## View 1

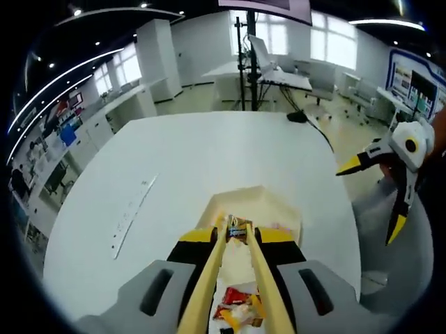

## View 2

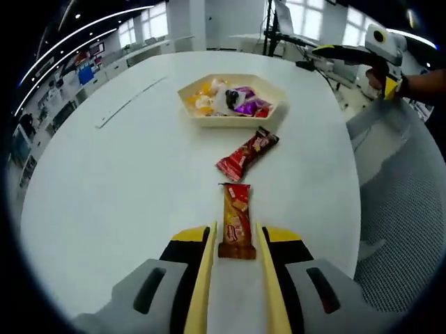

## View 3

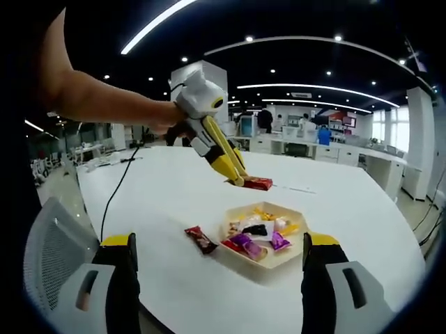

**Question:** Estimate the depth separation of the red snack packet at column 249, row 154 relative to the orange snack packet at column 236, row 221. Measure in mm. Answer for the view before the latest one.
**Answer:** 52 millimeters

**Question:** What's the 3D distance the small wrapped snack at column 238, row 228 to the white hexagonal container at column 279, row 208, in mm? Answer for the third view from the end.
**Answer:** 208 millimeters

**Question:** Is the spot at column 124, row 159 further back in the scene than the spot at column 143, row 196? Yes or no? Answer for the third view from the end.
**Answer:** Yes

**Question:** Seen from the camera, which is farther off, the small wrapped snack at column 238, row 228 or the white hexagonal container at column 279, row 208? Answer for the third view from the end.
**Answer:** The white hexagonal container

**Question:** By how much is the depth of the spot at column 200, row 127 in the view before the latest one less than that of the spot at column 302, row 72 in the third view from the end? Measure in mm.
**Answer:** 2871 millimeters

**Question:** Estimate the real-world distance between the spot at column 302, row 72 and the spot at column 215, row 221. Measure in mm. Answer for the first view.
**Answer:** 4288 millimeters

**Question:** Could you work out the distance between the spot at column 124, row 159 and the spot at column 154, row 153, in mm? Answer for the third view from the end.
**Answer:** 170 millimeters

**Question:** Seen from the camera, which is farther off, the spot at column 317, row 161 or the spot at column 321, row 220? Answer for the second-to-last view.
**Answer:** The spot at column 317, row 161

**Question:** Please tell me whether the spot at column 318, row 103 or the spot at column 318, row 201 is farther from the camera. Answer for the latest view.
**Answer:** The spot at column 318, row 103

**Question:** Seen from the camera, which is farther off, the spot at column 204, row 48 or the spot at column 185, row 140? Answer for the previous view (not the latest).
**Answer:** The spot at column 204, row 48

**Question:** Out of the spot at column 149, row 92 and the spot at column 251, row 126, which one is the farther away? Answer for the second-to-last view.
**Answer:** The spot at column 149, row 92

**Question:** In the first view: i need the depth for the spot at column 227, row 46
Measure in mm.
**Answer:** 3192 millimeters

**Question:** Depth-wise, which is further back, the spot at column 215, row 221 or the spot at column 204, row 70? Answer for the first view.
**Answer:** The spot at column 204, row 70

